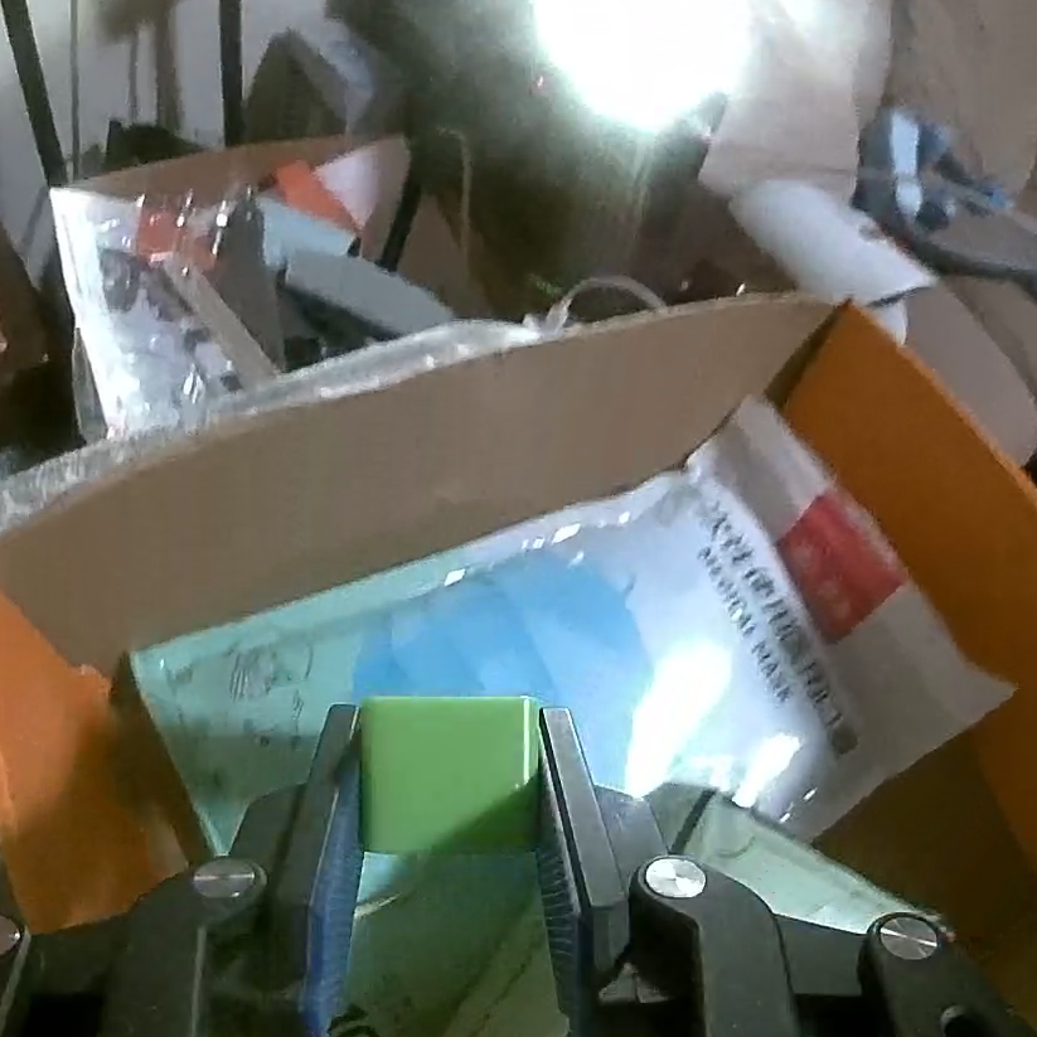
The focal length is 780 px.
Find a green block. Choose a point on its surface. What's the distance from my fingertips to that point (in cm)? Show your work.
Where the fingertips would meet: at (444, 738), depth ≈ 13.1 cm
Green block: at (449, 766), depth ≈ 10.8 cm
Ahead = object depth − fingertip depth = 10.8 − 13.1 = -2.3 cm
Right of the fingertips ≈ 0.1 cm
Down from the fingertips ≈ -0.2 cm
Straight-line distance = √(ahead² + right² + down²) = √((-2.3)² + 0.1² + (-0.2)²) = 2.3 cm
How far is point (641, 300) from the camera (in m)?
0.454
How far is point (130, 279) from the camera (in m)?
0.554
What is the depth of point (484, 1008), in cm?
15.9
